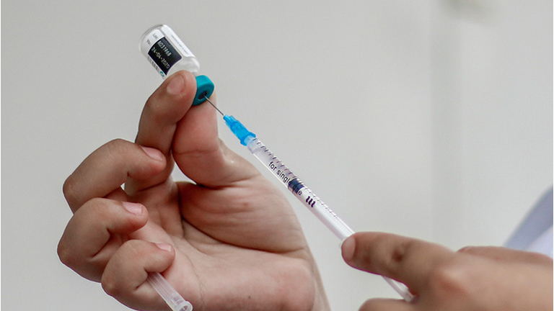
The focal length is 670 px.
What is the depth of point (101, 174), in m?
0.235
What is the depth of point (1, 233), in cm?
32.5
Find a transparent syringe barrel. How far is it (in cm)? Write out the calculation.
Pixel: (299, 189)
Edges: (249, 140), (348, 236)
Apparent size = sqrt((348 - 249)^2 + (236 - 140)^2) = 138 px
Physical size ≈ 5.1 cm
Depth = focal length * physical size / apparent size = 670 * 5.1 / 138 = 24.8 cm
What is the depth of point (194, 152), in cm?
24.8
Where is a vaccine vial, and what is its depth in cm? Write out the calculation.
Pixel: (173, 58)
Edges: (146, 31), (210, 95)
Apparent size = sqrt((210 - 146)^2 + (95 - 31)^2) = 91 px
Physical size ≈ 3.4 cm
Depth = focal length * physical size / apparent size = 670 * 3.4 / 91 = 25.0 cm
